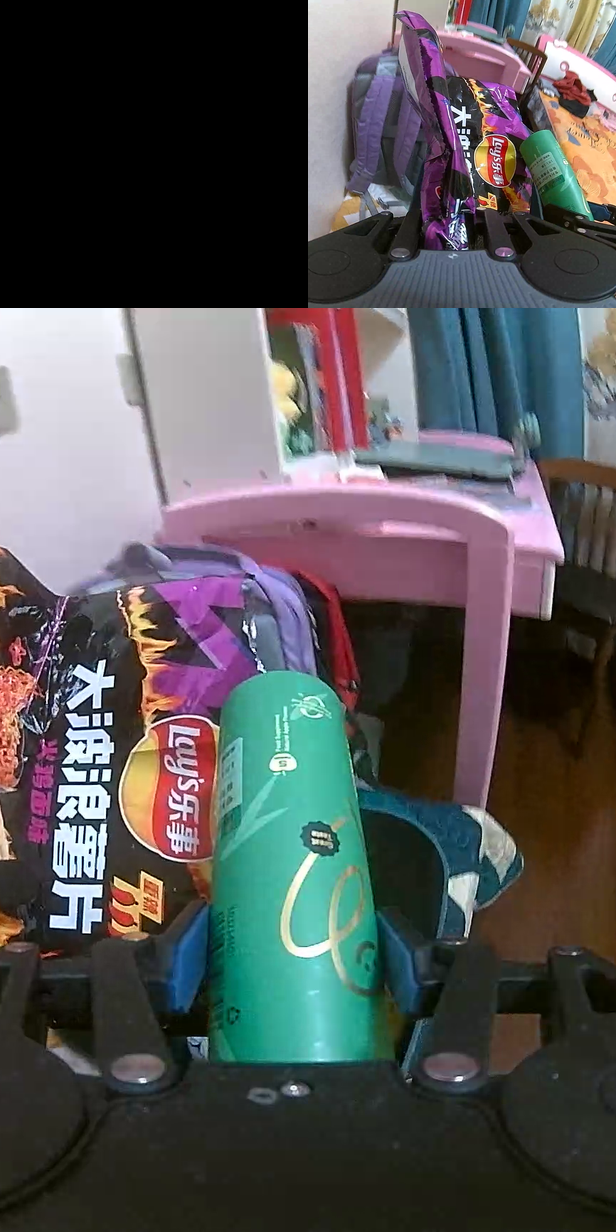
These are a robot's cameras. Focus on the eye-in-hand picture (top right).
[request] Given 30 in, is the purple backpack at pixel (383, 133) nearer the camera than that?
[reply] yes
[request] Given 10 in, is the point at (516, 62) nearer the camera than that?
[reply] no
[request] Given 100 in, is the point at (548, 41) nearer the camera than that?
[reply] yes
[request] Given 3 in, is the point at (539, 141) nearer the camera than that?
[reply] no
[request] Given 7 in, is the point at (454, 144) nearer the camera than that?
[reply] yes
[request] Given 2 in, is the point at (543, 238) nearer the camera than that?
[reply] no
